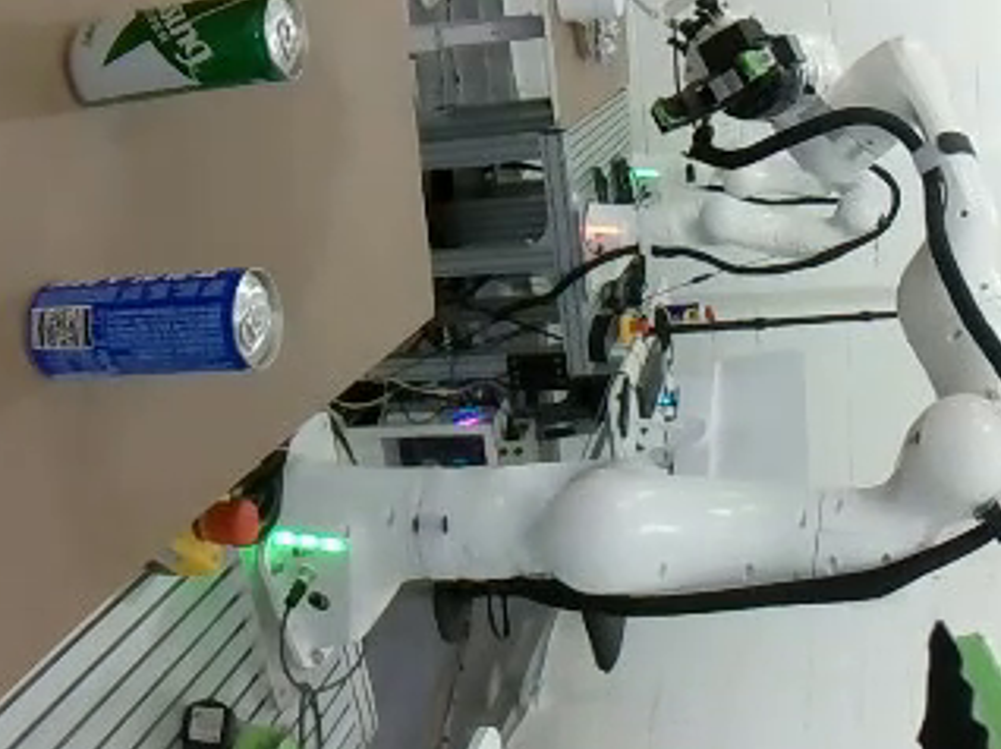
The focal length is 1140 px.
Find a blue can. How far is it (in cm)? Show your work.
Pixel: (152, 322)
Edges: (152, 277), (155, 372)
Span in the image = sqrt((155 - 152)^2 + (372 - 277)^2) = 95 px
Real span ≈ 4.8 cm
Depth = focal length * real span / span in the image = 1140 * 4.8 / 95 = 57.6 cm
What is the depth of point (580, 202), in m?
2.816
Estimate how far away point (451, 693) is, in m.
3.997
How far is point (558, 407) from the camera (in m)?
3.191
